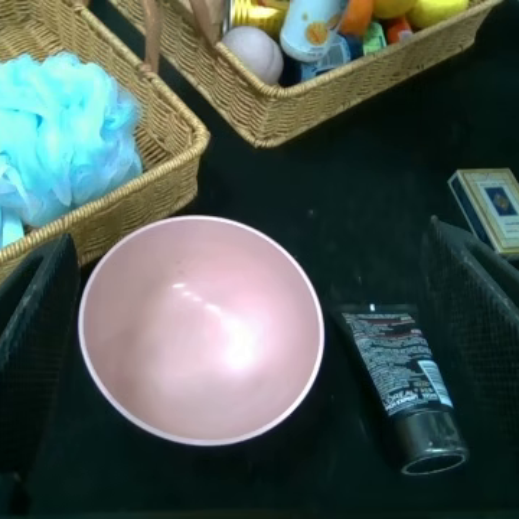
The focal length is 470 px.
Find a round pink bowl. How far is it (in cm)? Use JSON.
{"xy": [202, 317], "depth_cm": 34.6}
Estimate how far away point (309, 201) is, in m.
0.432
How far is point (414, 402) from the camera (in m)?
0.306
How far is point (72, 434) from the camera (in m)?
0.303
